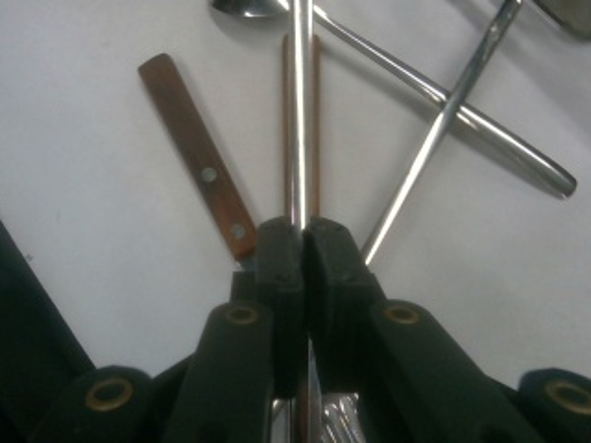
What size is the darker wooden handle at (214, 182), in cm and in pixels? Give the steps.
Physical size ~ 9.7 cm
Endpoints: (152, 59), (251, 256)
Size in pixels = sqrt((251 - 152)**2 + (256 - 59)**2) = 220 px
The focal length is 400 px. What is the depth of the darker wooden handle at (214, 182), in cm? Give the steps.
Distance from the camera = focal length * physical size / size in pixels = 400 * 9.7 / 220 = 17.6 cm
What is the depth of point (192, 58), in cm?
18.6
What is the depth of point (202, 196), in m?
0.166
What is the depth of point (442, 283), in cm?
16.0
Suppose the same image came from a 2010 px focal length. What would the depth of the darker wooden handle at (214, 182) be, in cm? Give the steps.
Distance from the camera = focal length * physical size / size in pixels = 2010 * 9.7 / 220 = 88.6 cm
